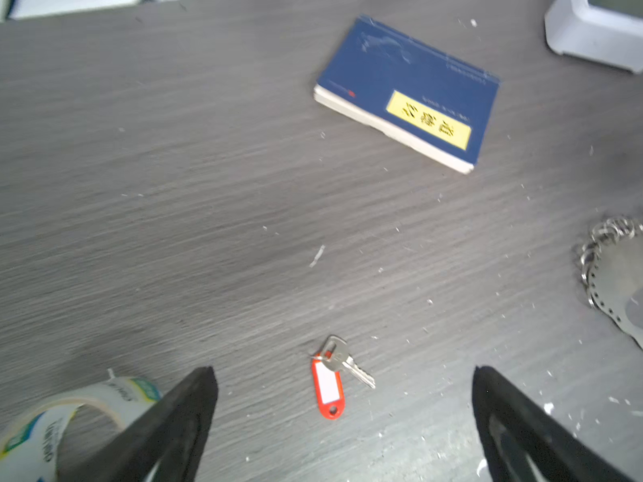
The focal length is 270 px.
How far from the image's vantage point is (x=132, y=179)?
0.894 feet

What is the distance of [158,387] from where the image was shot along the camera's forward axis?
231 millimetres

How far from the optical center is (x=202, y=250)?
25.7 centimetres

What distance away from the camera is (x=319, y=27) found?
0.32m

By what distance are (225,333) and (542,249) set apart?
1.041 feet

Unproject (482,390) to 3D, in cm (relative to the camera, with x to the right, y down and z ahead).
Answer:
(5.3, 4.6, 8.7)

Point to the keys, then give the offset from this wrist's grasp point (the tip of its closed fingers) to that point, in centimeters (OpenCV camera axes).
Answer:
(335, 374), offset (0.7, 5.8, 13.7)

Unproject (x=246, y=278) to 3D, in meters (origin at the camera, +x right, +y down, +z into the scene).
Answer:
(-0.067, 0.031, 0.252)

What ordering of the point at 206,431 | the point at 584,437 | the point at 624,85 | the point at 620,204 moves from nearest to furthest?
the point at 206,431, the point at 584,437, the point at 620,204, the point at 624,85

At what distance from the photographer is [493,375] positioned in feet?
0.28

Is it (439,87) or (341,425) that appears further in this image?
(439,87)

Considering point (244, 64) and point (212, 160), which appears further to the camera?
point (244, 64)

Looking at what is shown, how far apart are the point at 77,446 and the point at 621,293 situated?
495mm

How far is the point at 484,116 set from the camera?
28.4 cm

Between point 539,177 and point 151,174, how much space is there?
0.41 metres

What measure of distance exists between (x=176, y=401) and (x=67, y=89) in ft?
1.19

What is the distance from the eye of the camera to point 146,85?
0.30m

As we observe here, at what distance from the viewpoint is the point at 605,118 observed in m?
0.30
